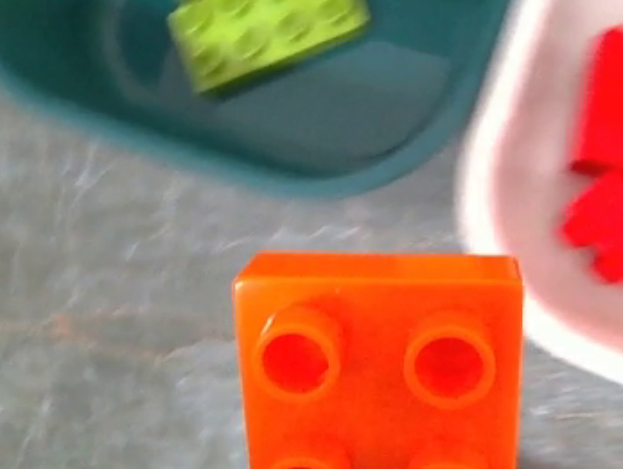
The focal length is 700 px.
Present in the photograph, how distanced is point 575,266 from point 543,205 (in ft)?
0.077

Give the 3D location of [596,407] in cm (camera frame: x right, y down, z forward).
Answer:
(9.9, 6.0, 23.0)

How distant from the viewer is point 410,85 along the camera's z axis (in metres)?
0.248

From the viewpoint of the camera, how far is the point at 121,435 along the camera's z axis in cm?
27.3

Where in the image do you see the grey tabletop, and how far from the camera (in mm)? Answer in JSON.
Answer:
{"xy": [35, 380], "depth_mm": 283}

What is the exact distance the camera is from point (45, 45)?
0.248 meters

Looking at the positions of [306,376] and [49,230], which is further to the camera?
[49,230]

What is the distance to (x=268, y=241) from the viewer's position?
263 millimetres

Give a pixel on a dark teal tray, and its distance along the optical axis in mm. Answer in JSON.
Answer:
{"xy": [17, 74], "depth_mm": 220}

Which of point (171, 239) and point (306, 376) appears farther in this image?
point (171, 239)

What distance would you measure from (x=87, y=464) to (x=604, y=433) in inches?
7.59

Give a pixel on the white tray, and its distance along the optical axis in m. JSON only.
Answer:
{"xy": [537, 227], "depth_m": 0.230}

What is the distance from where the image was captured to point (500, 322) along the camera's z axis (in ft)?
0.243

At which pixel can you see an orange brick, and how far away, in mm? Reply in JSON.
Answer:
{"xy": [379, 380], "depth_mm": 77}

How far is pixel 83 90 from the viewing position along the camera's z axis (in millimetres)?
253

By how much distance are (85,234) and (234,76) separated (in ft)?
0.279

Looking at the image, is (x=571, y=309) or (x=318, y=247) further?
(x=318, y=247)

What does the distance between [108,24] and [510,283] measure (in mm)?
238

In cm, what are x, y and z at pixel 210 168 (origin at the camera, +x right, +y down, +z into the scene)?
(-2.7, -1.8, 19.8)

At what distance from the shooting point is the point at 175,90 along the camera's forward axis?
0.269m

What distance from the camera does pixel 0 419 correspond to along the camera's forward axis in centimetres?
28.6
